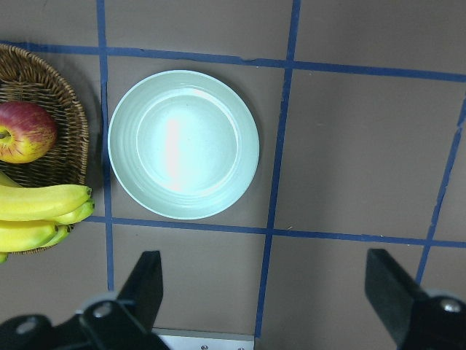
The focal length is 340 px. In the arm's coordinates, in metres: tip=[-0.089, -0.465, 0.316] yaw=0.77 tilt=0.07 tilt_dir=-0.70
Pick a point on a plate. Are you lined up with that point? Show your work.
Plate: at (183, 138)
Spot straight below the gripper: (251, 140)
Gap right in the image ≈ -0.091 m
Gap up in the image ≈ 0.001 m
Image right, in the arm's axes = (cos(yaw), sin(yaw)) = (cos(0.77), sin(0.77)) = (0.718, 0.696)
Image up, in the arm's axes = (-sin(yaw), cos(yaw)) = (-0.696, 0.718)
Move = gap right × image right + gap up × image up = -0.091 × (0.718, 0.696) + 0.001 × (-0.696, 0.718) = (-0.066, -0.063) m
Goal = tip + move = (-0.089, -0.465) + (-0.066, -0.063) = (-0.155, -0.528) m
Distance to move = √((-0.066)² + (-0.063)²) = 0.091 m
Lined up (within 0.02 m)? 0.091 ≥ 0.02, so no
